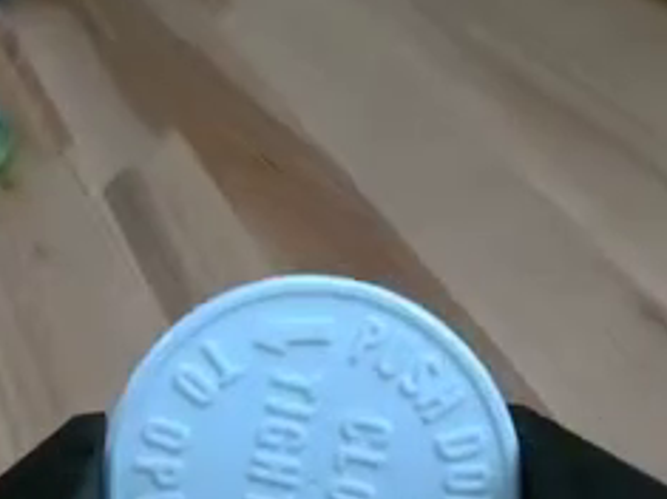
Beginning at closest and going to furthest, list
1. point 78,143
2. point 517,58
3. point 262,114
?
1. point 517,58
2. point 262,114
3. point 78,143

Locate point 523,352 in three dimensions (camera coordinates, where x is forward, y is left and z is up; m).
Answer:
(0.284, -0.056, -0.031)

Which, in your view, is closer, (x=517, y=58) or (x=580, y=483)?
(x=580, y=483)

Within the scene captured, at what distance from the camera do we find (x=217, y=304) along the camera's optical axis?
9.8cm

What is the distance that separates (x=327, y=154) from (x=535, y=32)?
87 millimetres

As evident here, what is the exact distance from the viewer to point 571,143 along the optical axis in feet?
1.045

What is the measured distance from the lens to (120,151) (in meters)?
0.412

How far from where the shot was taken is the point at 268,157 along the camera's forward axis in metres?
0.372

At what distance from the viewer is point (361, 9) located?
0.396 m

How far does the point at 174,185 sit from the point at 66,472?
1.012ft

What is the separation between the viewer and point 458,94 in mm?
349

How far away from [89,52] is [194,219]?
0.147m

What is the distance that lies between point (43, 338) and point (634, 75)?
0.241m

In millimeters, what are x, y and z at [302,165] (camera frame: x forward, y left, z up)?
(363, 13, 32)

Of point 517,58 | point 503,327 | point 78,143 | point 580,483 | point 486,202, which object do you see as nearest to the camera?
point 580,483

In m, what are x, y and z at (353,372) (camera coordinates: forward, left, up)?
(0.096, -0.002, -0.013)

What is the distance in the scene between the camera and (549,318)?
0.940ft

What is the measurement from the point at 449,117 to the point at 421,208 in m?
0.040

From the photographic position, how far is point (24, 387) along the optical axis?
14.04 inches

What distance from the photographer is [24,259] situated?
399 millimetres

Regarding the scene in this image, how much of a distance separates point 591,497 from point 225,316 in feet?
0.130

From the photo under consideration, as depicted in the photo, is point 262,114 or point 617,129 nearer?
point 617,129
